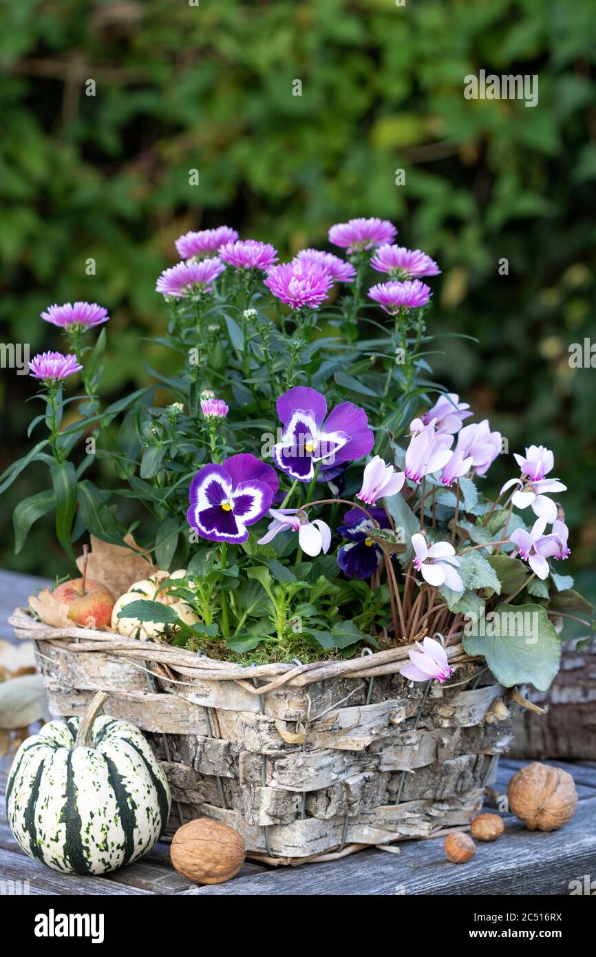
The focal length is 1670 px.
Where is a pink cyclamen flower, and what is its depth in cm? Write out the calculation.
Location: (301, 525)
Endpoints: (271, 522), (330, 542)
Apparent size = √((330 − 271)² + (542 − 522)²) = 62 px
Physical size ≈ 3.5 cm
Depth = focal length × physical size ÷ apparent size = 1670 × 3.5 ÷ 62 = 94.3 cm
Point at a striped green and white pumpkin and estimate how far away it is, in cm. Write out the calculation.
Location: (87, 794)
Endpoints: (43, 861), (133, 726)
Apparent size = √((133 − 43)² + (861 − 726)²) = 162 px
Physical size ≈ 9.0 cm
Depth = focal length × physical size ÷ apparent size = 1670 × 9.0 ÷ 162 = 92.8 cm
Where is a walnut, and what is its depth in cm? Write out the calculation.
Location: (206, 851)
Endpoints: (171, 844), (243, 859)
Apparent size = √((243 − 171)² + (859 − 844)²) = 74 px
Physical size ≈ 4.0 cm
Depth = focal length × physical size ÷ apparent size = 1670 × 4.0 ÷ 74 = 90.3 cm
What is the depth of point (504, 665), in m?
0.957
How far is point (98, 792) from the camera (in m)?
0.914
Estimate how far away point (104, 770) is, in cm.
92.1
